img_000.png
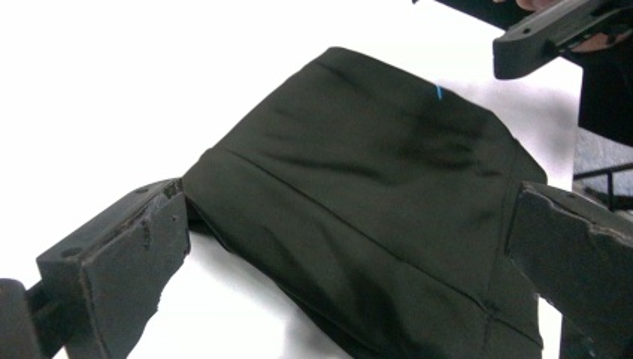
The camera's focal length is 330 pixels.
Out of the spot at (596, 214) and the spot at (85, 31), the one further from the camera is the spot at (85, 31).
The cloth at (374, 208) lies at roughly 18 cm from the camera.
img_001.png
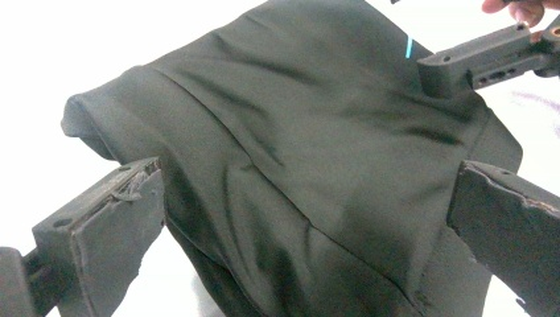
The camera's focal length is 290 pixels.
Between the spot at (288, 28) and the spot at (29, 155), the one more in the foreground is the spot at (29, 155).
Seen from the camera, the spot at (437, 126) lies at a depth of 18 cm.
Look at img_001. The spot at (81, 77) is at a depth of 16 cm.
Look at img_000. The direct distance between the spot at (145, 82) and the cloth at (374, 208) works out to 18 cm.
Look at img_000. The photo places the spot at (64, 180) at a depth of 18 cm.
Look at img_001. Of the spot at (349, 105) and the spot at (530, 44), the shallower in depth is the spot at (530, 44).
